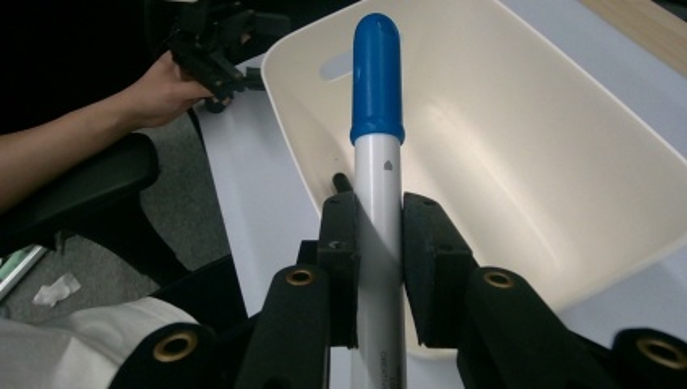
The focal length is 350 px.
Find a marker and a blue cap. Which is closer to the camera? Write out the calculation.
Marker: at (378, 367), depth ≈ 8.5 cm
Blue cap: at (378, 109), depth ≈ 10.7 cm
Depths: 8.5 < 10.7
Closer to the camera: marker
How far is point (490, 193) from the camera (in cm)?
33.2
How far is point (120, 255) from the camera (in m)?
0.530
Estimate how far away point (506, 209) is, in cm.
32.3
